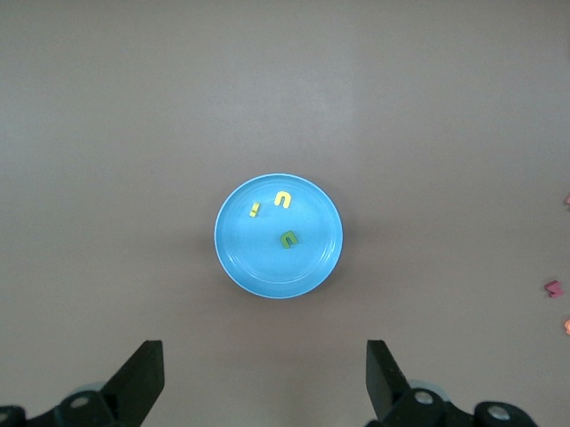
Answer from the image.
What does the blue plate located at [278, 251] measure across? Use cm.

19.6 centimeters

